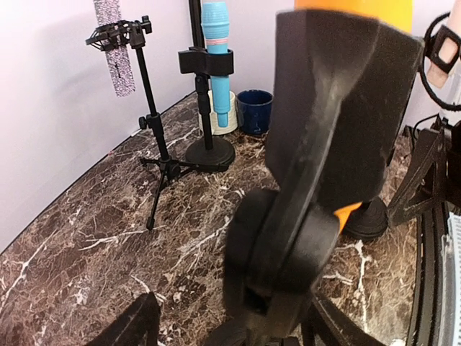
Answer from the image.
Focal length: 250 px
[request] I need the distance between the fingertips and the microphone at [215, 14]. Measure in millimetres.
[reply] About 374 mm from the microphone at [215, 14].
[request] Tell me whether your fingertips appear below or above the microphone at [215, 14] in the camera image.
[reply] The fingertips appear below the microphone at [215, 14] in the camera image.
